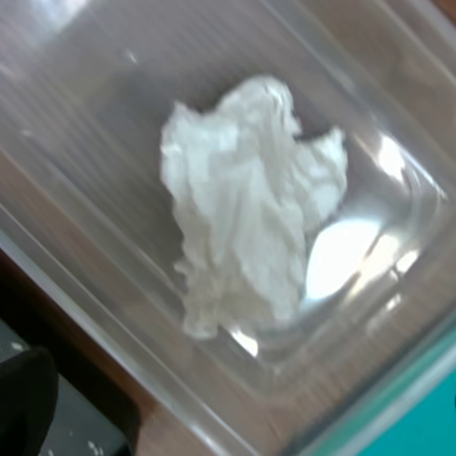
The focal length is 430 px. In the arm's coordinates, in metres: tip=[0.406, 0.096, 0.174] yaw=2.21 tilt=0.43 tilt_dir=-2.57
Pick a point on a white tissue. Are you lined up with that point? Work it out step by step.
White tissue: pixel (253, 181)
Spot straight below the gripper: (250, 277)
Gap right in the picture: about 0.001 m
Gap up in the picture: about 0.049 m
Picture right, in the arm's axes = (cos(yaw), sin(yaw)) = (cos(2.21), sin(2.21)) = (-0.597, 0.803)
Picture up, in the arm's axes = (-sin(yaw), cos(yaw)) = (-0.803, -0.597)
Move = gap right * picture right + gap up * picture up = 0.001 * (-0.597, 0.803) + 0.049 * (-0.803, -0.597) = (-0.040, -0.028) m
Goal = tip + move = (0.406, 0.096) + (-0.040, -0.028) = (0.366, 0.068) m
Length of the move = sqrt((-0.040)^2 + (-0.028)^2) = 0.049 m
Lined up (within 0.02 m)? 0.049 >= 0.02, so no
